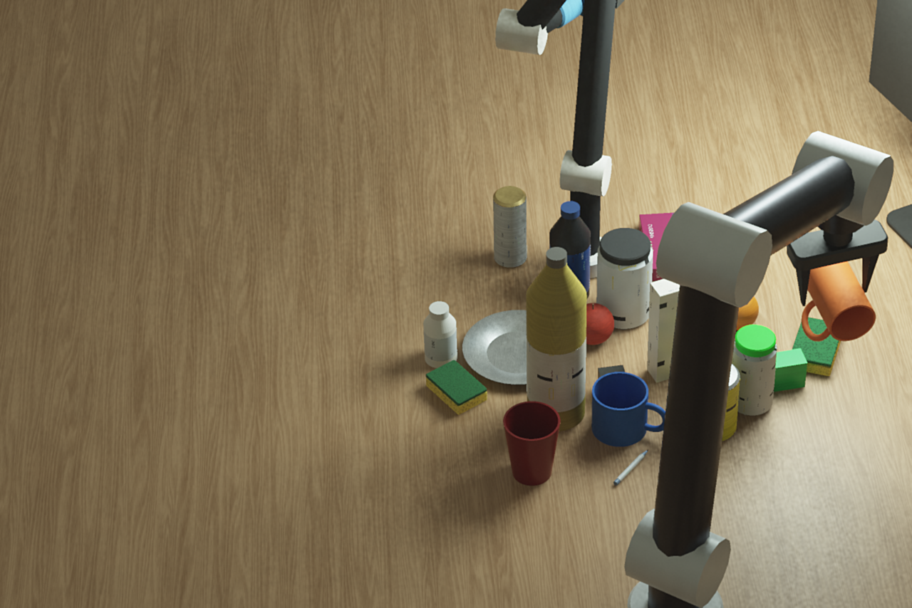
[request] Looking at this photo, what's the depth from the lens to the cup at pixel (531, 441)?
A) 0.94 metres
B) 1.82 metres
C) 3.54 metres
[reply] C
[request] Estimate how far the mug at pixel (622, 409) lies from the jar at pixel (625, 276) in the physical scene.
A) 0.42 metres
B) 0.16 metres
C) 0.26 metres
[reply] C
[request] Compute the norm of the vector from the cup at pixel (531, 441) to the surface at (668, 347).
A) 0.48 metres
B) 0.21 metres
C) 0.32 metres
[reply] C
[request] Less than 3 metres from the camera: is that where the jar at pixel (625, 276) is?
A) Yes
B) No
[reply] B
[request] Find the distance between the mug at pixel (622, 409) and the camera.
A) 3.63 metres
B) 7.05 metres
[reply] A
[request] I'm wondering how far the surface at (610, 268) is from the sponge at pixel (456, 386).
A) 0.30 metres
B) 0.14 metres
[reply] A
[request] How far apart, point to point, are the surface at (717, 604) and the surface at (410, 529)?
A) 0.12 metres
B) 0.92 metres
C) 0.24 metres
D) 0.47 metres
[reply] D
